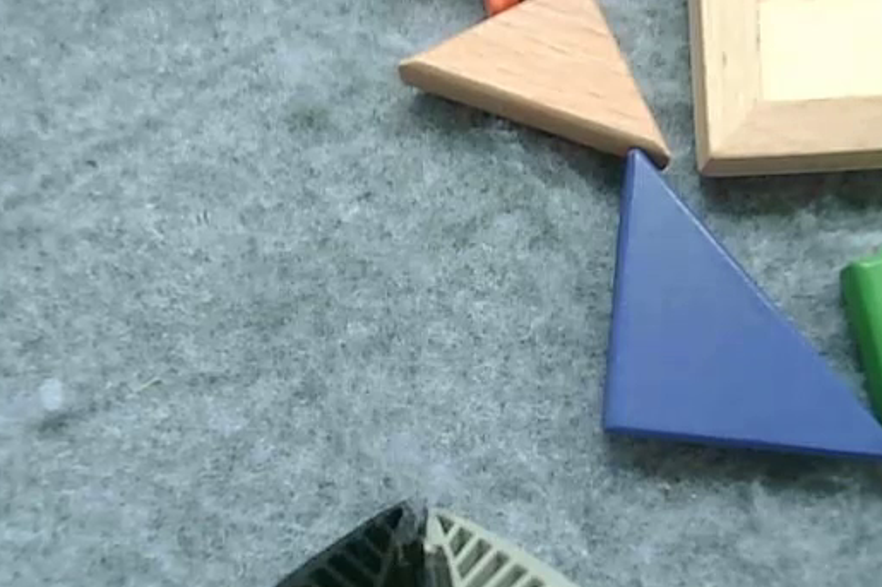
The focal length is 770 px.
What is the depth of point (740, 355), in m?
0.122
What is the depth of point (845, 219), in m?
0.132
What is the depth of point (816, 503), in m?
0.129
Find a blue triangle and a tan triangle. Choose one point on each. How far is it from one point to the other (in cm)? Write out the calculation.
Blue triangle: pixel (711, 368), depth ≈ 12.2 cm
Tan triangle: pixel (543, 65), depth ≈ 12.7 cm
Difference across the image ≈ 5.6 cm
Depth difference = 12.7 - 12.2 = 0.5 cm
Distance = sqrt(difference across the image^2 + depth difference^2) = sqrt(5.6^2 + 0.5^2) = 5.6 cm
